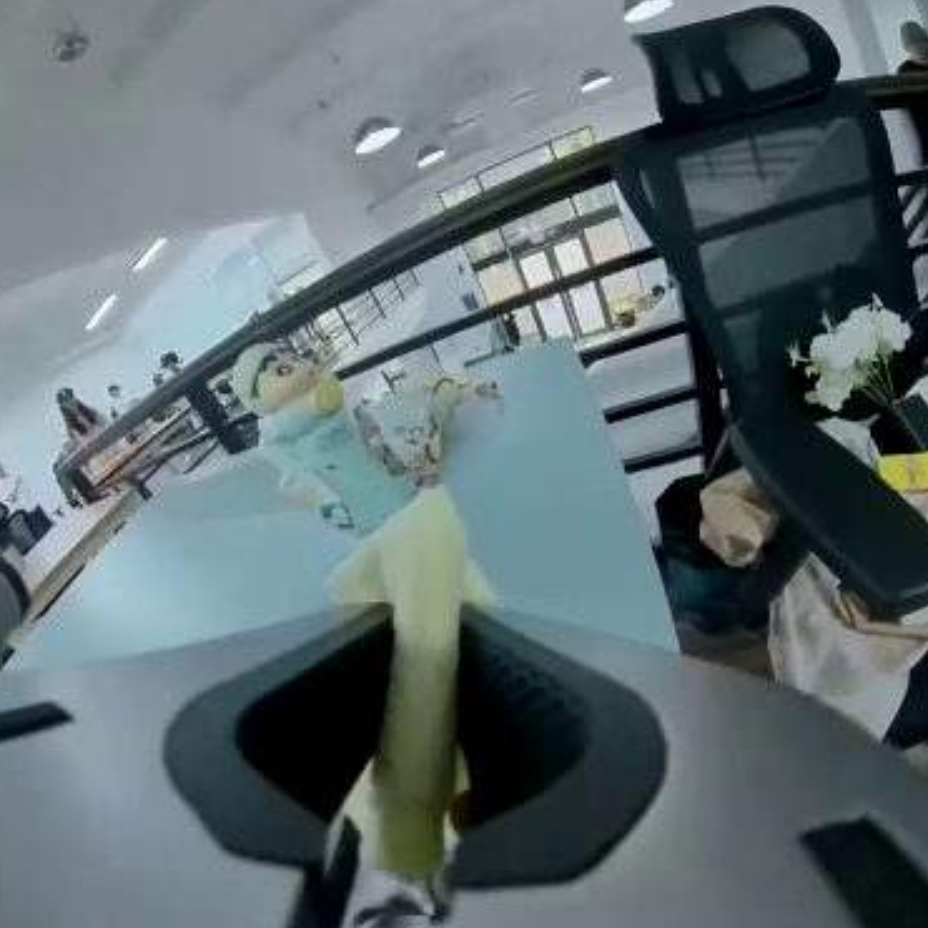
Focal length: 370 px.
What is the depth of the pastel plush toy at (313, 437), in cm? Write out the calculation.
Real size ~ 7.6 cm
Opposite edges: (277, 463), (348, 412)
Size in the image = sqrt((348 - 277)**2 + (463 - 412)**2) = 87 px
Depth = focal length * real size / size in the image = 370 * 7.6 / 87 = 32.3 cm
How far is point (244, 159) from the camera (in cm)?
362.2
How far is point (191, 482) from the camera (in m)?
0.892
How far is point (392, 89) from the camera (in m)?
4.248
